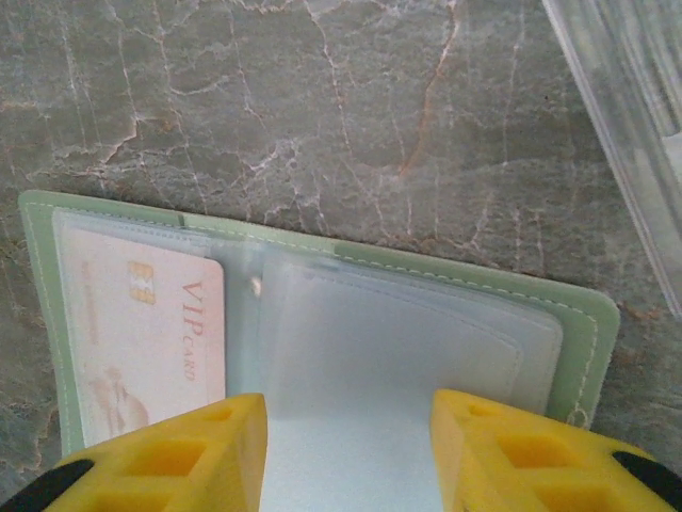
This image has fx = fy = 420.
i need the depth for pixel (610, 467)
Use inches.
2.4 inches
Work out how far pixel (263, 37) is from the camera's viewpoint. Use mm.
94 millimetres
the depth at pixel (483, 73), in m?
0.079 metres
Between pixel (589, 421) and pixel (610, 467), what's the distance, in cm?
2.9 centimetres
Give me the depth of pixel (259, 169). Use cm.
10.3 centimetres
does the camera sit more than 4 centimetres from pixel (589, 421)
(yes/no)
yes
